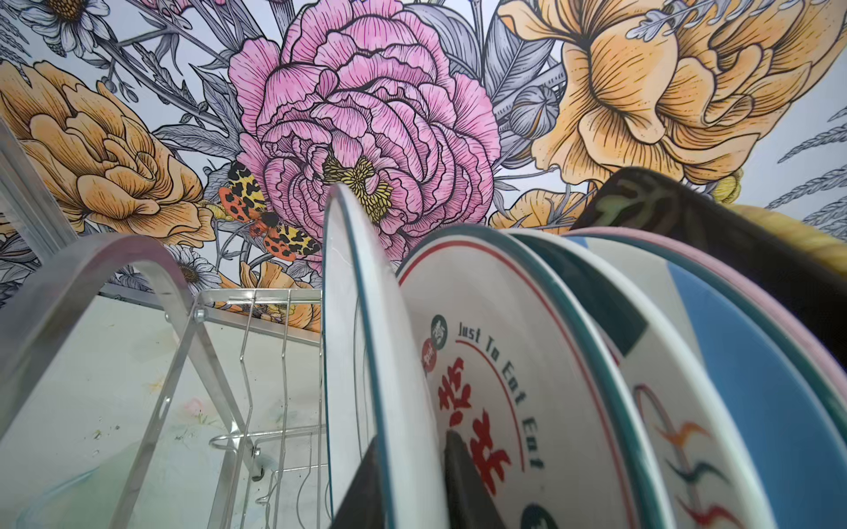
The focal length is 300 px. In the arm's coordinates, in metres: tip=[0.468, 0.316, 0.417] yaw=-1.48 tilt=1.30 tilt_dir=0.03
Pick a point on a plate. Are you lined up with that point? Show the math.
Plate: pixel (710, 474)
Where the gripper would land, going straight down: (417, 445)
Offset right in the picture ≈ 0.058 m
Offset up in the picture ≈ -0.015 m
Picture right, in the arm's axes = (cos(yaw), sin(yaw)) = (cos(-1.48), sin(-1.48)) = (0.091, -0.996)
Picture up, in the arm's axes = (-sin(yaw), cos(yaw)) = (0.996, 0.091)
Move = offset right * picture right + offset up * picture up = 0.058 * (0.091, -0.996) + (-0.015) * (0.996, 0.091) = (-0.010, -0.059) m
Goal = tip + move = (0.468, 0.316) + (-0.010, -0.059) = (0.458, 0.257) m
Distance to move = sqrt((-0.010)^2 + (-0.059)^2) = 0.060 m
Lined up (within 0.02 m)? 0.060 >= 0.02, so no
